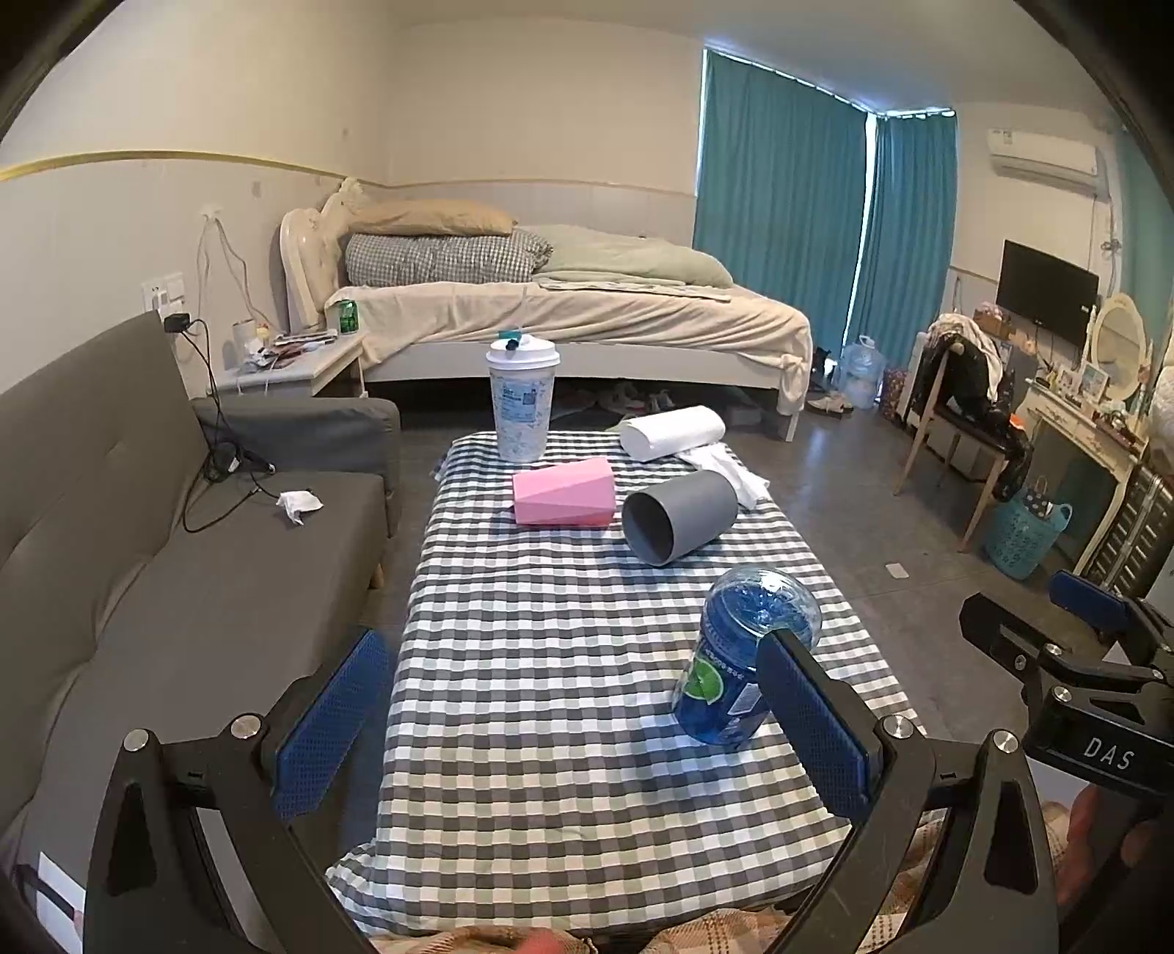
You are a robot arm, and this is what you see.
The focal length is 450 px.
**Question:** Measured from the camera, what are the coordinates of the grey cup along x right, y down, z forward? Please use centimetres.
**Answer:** (10.5, 2.0, 38.6)

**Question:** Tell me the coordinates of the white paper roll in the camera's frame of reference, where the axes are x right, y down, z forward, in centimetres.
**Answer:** (11.2, -8.6, 56.4)

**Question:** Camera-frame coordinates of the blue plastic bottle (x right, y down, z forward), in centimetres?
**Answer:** (8.6, 11.6, 23.2)

